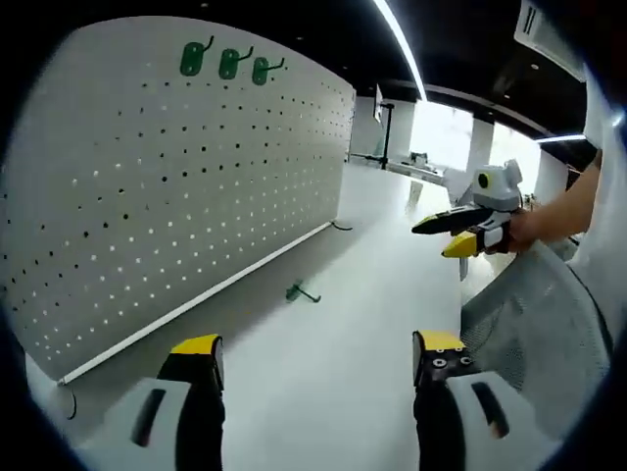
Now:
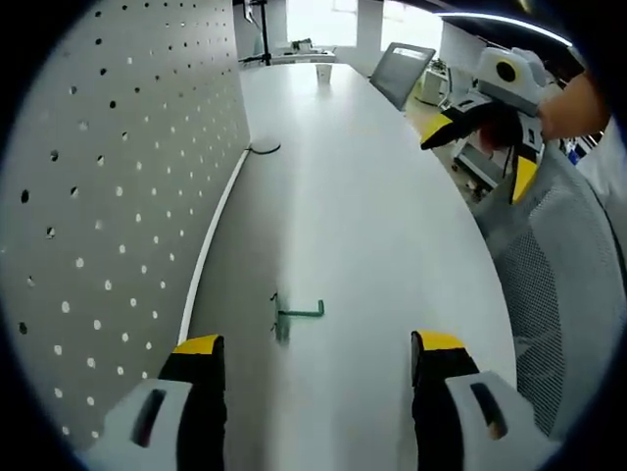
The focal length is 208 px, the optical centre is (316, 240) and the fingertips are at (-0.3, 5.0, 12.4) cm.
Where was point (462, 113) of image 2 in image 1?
[449, 214]
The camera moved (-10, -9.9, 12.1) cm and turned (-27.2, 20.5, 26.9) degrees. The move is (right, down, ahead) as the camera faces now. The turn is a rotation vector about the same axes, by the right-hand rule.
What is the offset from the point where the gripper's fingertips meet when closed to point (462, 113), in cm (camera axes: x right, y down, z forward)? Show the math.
In image 1: (449, 214)
Lens distortion: too large to triangulate
Estimated depth: about 14.3 cm
Right of the camera: about 15.1 cm
Down from the camera: about -13.0 cm
Offset = (right, down, depth) - fingertips = (15.1, -13.0, 14.3) - (-0.3, 5.0, 12.4) = (15.4, -18.0, 1.9) cm
Between the fingers? no
